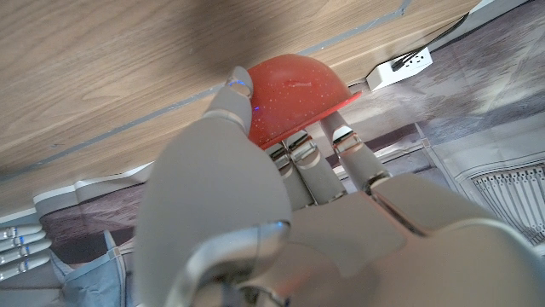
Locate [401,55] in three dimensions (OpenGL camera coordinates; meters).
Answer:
(0.336, 0.260, -0.495)

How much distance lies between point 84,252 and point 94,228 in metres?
0.061

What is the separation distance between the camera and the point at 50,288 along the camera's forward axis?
23.47 inches

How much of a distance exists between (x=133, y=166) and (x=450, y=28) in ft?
2.919

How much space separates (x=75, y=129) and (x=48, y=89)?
10.9 centimetres

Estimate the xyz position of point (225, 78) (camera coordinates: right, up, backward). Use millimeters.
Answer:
(-79, 126, -309)

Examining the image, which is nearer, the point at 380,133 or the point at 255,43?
the point at 255,43

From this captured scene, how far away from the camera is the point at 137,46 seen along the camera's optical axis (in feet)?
0.639

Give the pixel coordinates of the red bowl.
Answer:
(293, 85)

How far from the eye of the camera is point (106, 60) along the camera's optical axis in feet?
0.651

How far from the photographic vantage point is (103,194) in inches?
22.07

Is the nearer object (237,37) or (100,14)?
(100,14)

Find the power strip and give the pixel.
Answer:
(410,65)

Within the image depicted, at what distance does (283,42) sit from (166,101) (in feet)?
0.676

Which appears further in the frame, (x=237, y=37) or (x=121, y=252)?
(x=121, y=252)

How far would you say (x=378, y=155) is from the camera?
507 mm

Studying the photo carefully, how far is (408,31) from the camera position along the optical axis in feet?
1.254

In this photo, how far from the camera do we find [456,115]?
52.9 centimetres

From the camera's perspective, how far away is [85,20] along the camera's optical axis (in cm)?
15.6
